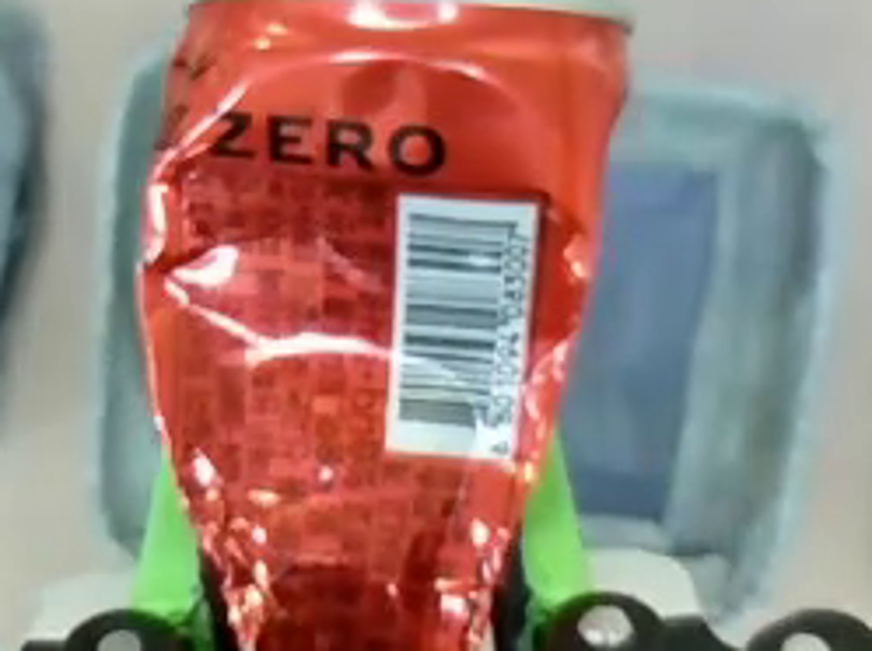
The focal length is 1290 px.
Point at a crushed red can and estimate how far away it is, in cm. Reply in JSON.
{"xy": [376, 190], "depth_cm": 11.2}
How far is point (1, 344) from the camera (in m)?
0.603
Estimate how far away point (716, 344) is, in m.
0.537
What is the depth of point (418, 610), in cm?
11.5
